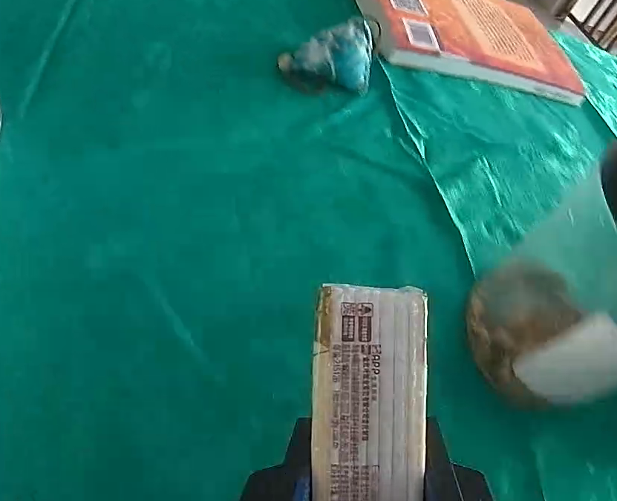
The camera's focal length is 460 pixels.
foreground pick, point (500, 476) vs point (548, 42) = point (500, 476)
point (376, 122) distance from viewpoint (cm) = 28
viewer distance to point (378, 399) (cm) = 9
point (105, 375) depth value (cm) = 17
